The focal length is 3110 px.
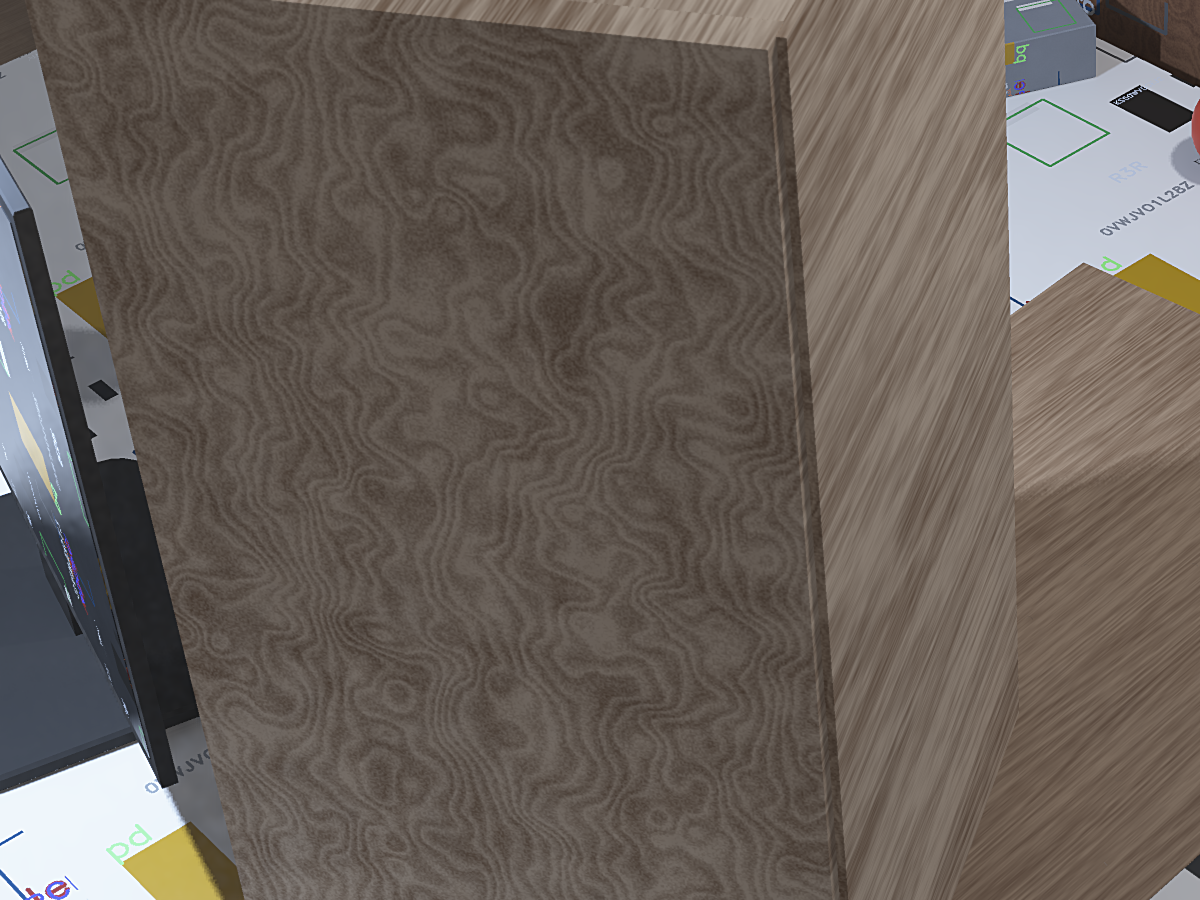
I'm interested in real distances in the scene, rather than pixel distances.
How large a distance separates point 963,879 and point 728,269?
0.483 meters

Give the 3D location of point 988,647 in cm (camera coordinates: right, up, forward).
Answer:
(17.7, -9.0, 141.3)

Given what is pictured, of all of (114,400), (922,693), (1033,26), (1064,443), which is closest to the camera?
(922,693)

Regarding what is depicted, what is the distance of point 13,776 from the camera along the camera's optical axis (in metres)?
1.530

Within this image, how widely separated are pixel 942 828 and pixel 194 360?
16.77 inches

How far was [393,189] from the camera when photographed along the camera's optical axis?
1062 mm

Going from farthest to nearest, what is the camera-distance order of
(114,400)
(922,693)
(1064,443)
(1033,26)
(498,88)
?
1. (1033,26)
2. (114,400)
3. (1064,443)
4. (922,693)
5. (498,88)

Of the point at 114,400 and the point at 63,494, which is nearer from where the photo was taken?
the point at 63,494

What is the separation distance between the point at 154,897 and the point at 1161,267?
2.279 ft

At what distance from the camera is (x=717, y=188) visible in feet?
3.327

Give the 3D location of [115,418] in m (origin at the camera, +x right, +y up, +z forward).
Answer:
(-0.276, 0.018, 1.767)

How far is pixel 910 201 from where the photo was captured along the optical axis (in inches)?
45.66

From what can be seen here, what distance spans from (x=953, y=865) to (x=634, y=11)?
544 millimetres

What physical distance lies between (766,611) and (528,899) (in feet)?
0.705

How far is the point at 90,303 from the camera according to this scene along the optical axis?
6.102 feet

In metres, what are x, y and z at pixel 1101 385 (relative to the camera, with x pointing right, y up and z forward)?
(0.275, 0.035, 1.700)

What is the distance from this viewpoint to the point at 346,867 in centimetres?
130.3

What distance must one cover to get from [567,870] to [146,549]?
0.476m

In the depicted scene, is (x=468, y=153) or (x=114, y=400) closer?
(x=468, y=153)

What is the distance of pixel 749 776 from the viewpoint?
1183 millimetres

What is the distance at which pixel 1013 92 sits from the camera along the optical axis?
6.352 ft

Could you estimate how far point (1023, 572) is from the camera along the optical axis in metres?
1.585
